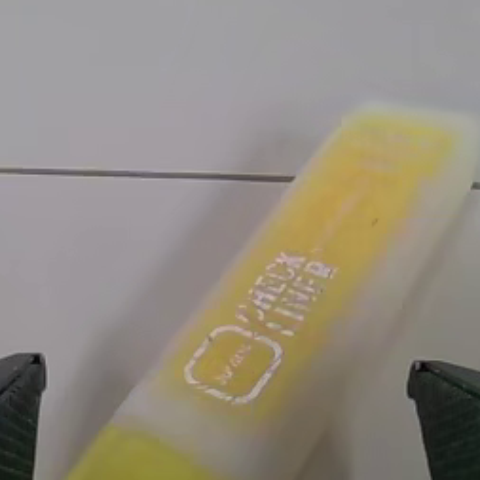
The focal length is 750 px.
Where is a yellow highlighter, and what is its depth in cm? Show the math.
Position in the image: (257, 437)
Endpoints: (159, 359), (310, 453)
Size in pixels = √((310 − 159)² + (453 − 359)²) = 178 px
True size ≈ 2.7 cm
Depth = focal length × true size / size in pixels = 750 × 2.7 / 178 = 11.4 cm
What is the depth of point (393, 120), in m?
0.145
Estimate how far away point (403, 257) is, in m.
0.128
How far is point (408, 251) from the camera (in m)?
0.130
